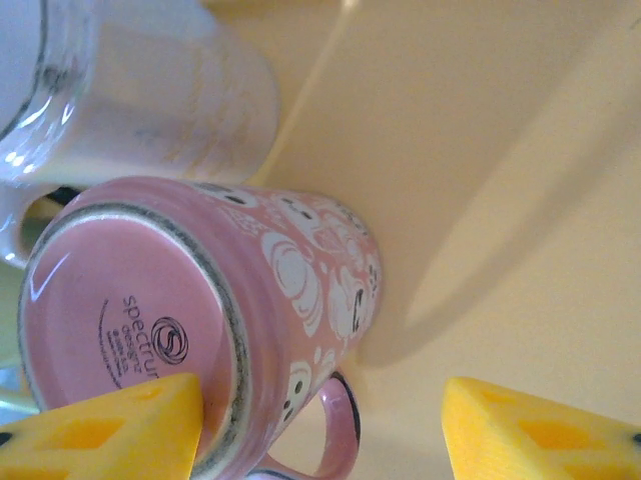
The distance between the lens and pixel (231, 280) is 8.9 cm.
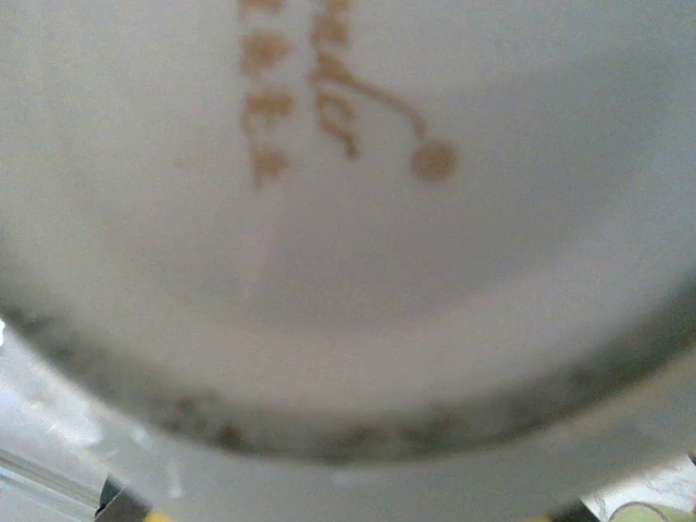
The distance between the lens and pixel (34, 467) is 61.9 cm.
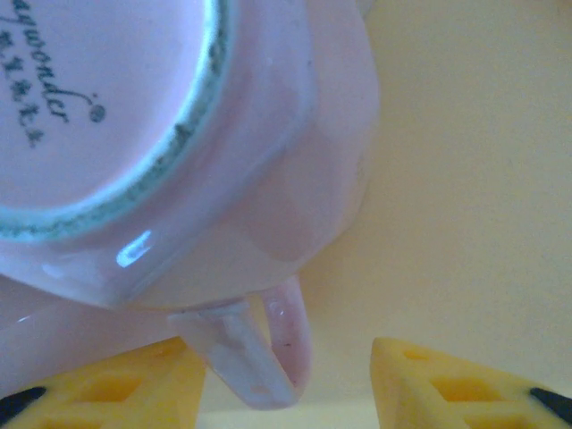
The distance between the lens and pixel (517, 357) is 13.0 cm.
